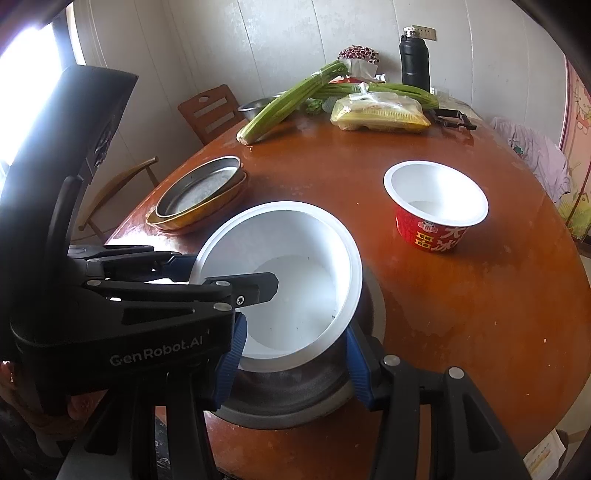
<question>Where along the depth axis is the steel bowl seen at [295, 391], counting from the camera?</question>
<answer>5.0 inches</answer>
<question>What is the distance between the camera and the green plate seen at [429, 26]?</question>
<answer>I don't see a green plate.</answer>
